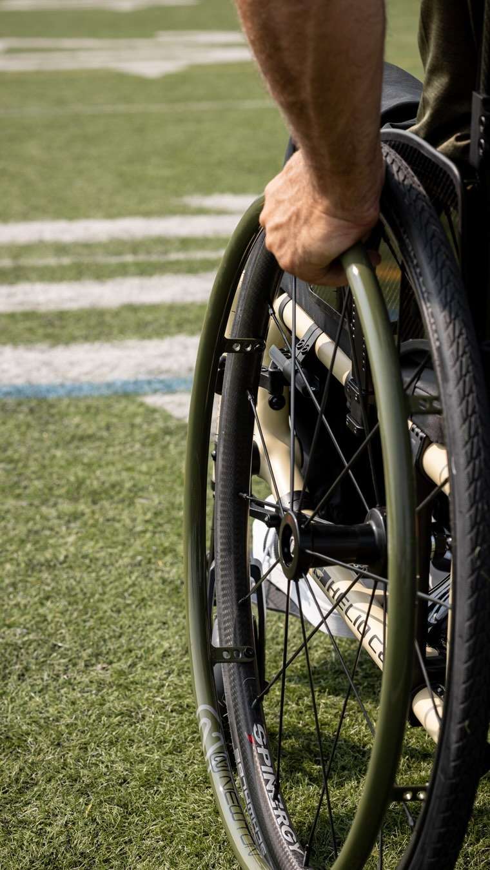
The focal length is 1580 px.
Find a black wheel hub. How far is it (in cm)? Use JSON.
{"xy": [331, 542], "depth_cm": 125.1}
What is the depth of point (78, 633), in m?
1.799
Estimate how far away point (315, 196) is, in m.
1.178
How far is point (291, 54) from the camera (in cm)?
111.8
